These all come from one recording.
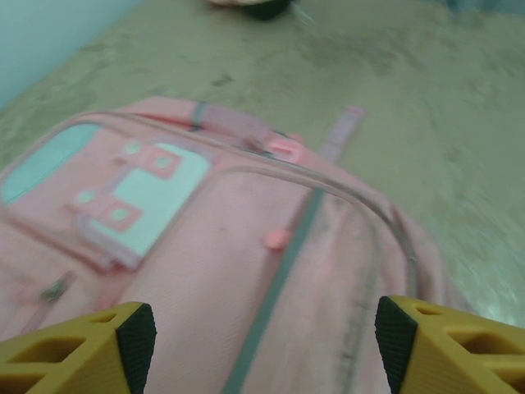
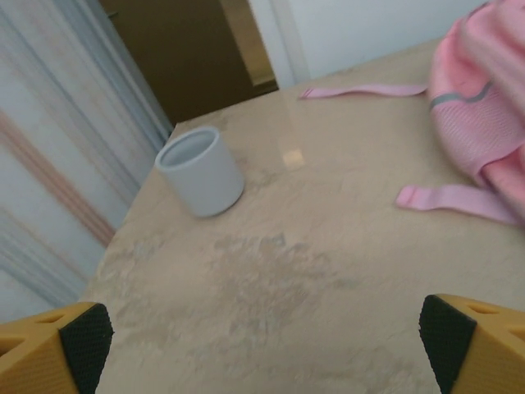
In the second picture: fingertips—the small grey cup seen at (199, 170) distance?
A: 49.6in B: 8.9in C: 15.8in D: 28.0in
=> B: 8.9in
